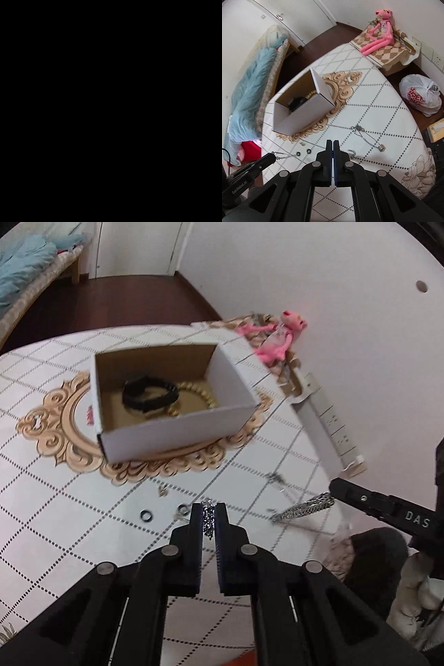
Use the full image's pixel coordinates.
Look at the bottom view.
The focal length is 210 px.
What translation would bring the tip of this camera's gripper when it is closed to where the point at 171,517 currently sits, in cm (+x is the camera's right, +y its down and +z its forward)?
(-4.4, 3.8, 8.7)

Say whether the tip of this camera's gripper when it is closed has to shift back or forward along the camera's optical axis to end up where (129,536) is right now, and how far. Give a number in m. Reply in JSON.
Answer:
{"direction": "forward", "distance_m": 0.059}

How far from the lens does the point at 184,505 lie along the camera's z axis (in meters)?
0.227

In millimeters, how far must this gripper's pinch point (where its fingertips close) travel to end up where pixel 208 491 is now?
117

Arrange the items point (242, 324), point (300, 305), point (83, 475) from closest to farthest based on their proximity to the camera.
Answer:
point (83, 475) < point (300, 305) < point (242, 324)

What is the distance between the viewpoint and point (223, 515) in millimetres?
110

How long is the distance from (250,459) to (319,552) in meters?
0.175

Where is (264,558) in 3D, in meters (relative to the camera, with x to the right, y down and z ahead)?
(0.018, 0.045, 0.073)

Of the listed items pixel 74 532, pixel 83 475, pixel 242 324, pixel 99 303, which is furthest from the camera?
pixel 99 303

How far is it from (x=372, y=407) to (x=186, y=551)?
745 millimetres

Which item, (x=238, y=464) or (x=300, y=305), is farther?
(x=300, y=305)

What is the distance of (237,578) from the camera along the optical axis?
6.7 centimetres

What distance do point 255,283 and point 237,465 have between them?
1109 mm

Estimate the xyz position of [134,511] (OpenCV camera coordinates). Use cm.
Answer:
(-9.3, 7.2, 20.3)

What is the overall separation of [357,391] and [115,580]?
797 mm

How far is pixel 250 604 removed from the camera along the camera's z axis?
0.190 m

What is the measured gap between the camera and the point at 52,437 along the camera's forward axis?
0.202 metres

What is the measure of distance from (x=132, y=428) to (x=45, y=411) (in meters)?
0.171

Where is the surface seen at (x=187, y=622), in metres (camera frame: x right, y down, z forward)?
(-0.033, 0.188, 0.159)

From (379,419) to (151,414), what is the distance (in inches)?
27.19

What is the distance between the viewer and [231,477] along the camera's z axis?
0.869 ft

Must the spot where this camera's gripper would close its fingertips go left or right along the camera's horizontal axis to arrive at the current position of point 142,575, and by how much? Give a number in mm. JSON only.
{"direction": "left", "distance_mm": 18}

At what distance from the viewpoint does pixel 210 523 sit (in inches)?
4.79

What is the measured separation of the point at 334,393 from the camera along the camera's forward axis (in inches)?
27.64

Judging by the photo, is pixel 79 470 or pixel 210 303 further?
pixel 210 303

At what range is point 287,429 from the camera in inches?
13.65

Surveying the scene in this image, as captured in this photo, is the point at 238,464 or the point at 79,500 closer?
the point at 79,500
